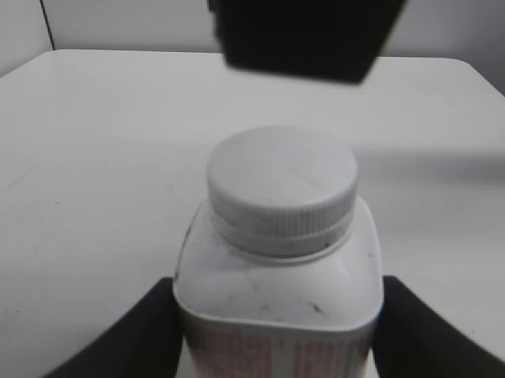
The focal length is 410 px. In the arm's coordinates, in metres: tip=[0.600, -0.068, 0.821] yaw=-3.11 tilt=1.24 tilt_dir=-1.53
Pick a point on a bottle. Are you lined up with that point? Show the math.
Bottle: pixel (276, 336)
Going straight down, the gripper lands at: (276, 296)
Gap right in the image: about -0.001 m
Gap up in the image: about -0.019 m
Image right, in the arm's axes = (cos(yaw), sin(yaw)) = (cos(-3.11), sin(-3.11)) = (-1.000, -0.032)
Image up, in the arm's axes = (-sin(yaw), cos(yaw)) = (0.032, -1.000)
Move = gap right * image right + gap up * image up = -0.001 * (-1.000, -0.032) + (-0.019) * (0.032, -1.000) = (0.000, 0.019) m
Target = tip + move = (0.600, -0.068) + (0.000, 0.019) = (0.600, -0.049) m
Distance to move = sqrt(0.000^2 + 0.019^2) = 0.019 m
Lined up (within 0.02 m)? 0.019 < 0.02, so yes
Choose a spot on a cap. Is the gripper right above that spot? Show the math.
Cap: pixel (283, 180)
Going straight down, the gripper lands at: (276, 296)
Gap right in the image: about 0.002 m
Gap up in the image: about 0.002 m
Image right, in the arm's axes = (cos(yaw), sin(yaw)) = (cos(-3.11), sin(-3.11)) = (-1.000, -0.032)
Image up, in the arm's axes = (-sin(yaw), cos(yaw)) = (0.032, -1.000)
Move = gap right * image right + gap up * image up = 0.002 * (-1.000, -0.032) + 0.002 * (0.032, -1.000) = (-0.002, -0.002) m
Target = tip + move = (0.600, -0.068) + (-0.002, -0.002) = (0.598, -0.070) m
Distance to move = sqrt((-0.002)^2 + (-0.002)^2) = 0.003 m
Lined up (within 0.02 m)? 0.003 < 0.02, so yes
